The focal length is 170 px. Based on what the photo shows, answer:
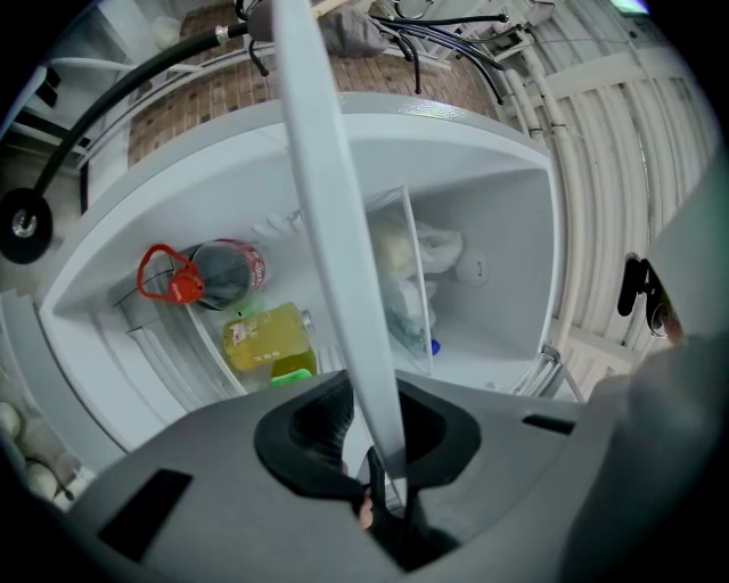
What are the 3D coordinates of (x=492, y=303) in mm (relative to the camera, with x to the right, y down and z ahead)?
(328, 37, 383)

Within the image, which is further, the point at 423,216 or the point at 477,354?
the point at 423,216

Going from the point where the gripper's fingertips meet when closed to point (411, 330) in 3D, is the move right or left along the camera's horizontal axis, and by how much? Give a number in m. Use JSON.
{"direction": "right", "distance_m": 0.117}

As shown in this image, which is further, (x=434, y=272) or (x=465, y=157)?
(x=434, y=272)

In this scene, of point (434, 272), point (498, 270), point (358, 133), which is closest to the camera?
point (358, 133)

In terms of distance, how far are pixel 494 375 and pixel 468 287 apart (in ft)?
0.798

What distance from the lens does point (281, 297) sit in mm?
496

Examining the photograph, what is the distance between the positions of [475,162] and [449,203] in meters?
0.272

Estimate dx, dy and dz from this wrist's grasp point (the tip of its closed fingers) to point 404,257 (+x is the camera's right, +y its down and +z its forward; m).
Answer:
(0.088, -0.129, 0.294)

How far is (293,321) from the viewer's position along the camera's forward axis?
0.300 m

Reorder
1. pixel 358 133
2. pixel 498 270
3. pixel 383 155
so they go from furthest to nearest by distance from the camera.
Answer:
pixel 498 270 > pixel 383 155 > pixel 358 133

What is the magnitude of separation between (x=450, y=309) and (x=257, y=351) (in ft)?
1.846

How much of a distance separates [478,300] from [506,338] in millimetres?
126

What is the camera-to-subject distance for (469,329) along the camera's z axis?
0.480 meters

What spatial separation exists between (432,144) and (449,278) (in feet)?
1.511

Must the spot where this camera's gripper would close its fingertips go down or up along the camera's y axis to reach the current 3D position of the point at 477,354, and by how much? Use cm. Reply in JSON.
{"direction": "down", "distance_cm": 12.1}

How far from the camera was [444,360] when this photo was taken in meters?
0.414

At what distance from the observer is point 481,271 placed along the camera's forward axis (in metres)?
0.391

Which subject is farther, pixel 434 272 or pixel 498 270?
pixel 434 272

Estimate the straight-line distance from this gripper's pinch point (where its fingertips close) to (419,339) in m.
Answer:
0.361

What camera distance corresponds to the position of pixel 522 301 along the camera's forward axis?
0.999ft

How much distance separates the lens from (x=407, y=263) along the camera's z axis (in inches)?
16.07

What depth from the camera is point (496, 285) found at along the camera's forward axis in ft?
1.190

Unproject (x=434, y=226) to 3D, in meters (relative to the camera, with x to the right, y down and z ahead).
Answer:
(0.212, -0.193, 0.487)

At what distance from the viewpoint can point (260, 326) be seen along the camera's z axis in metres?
0.278

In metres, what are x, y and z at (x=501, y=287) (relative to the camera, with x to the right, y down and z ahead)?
(0.326, -0.004, 0.348)

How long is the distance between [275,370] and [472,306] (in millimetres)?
551
